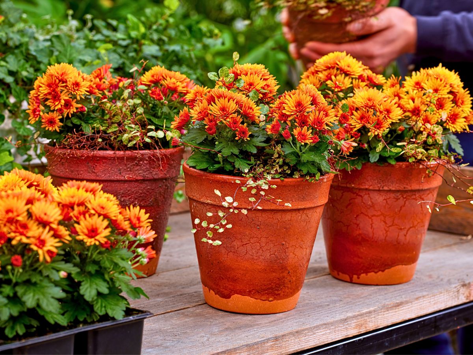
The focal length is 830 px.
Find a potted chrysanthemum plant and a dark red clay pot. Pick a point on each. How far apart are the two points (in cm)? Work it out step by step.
Potted chrysanthemum plant: pixel (256, 185), depth ≈ 78.7 cm
Dark red clay pot: pixel (256, 241), depth ≈ 81.3 cm
Offset in the image plane ≈ 5.5 cm
Depth offset = 81.3 - 78.7 = 2.6 cm
Distance = sqrt(offset in the image plane^2 + depth offset^2) = sqrt(5.5^2 + 2.6^2) = 6.1 cm
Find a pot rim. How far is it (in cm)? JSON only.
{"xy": [233, 177], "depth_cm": 79.3}
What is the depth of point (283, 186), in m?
0.794
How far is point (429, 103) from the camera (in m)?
0.892
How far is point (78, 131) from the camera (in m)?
0.905
